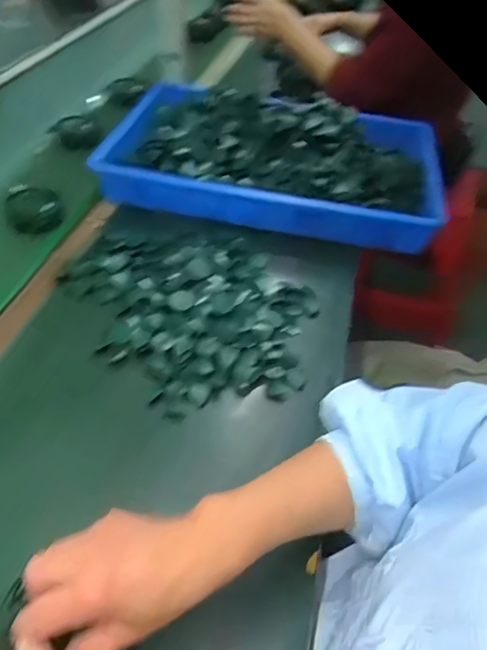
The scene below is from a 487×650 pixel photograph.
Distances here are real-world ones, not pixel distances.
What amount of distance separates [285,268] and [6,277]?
0.619m

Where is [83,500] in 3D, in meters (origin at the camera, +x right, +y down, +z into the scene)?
(-0.175, 0.191, 0.543)

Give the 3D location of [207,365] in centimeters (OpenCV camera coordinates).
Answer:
(-4.3, 4.8, 58.8)

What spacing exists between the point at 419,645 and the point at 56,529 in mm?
391

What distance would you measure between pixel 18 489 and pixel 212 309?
0.292m

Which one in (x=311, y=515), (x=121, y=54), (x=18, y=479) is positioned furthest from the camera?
(x=121, y=54)

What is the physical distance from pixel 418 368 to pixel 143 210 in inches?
27.03

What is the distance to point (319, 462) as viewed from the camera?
0.425 meters

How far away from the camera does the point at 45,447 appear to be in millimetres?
532

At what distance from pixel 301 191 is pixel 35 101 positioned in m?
0.728

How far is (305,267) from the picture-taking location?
0.762m

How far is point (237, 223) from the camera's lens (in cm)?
78.3

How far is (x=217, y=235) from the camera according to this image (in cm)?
76.8

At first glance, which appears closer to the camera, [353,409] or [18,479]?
[353,409]

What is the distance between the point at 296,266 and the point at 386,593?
0.502m

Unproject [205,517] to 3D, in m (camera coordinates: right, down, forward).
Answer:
(-0.027, 0.136, 0.352)

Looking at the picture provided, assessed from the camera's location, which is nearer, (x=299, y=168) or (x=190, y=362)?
(x=190, y=362)

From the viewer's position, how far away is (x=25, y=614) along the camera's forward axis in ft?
1.070

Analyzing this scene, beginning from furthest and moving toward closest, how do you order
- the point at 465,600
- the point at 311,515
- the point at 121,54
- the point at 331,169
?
the point at 121,54, the point at 331,169, the point at 311,515, the point at 465,600

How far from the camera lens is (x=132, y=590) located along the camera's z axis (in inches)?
11.96

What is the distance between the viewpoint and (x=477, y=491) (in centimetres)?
33.2

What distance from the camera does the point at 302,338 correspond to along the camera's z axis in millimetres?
646

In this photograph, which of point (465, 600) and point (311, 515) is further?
point (311, 515)
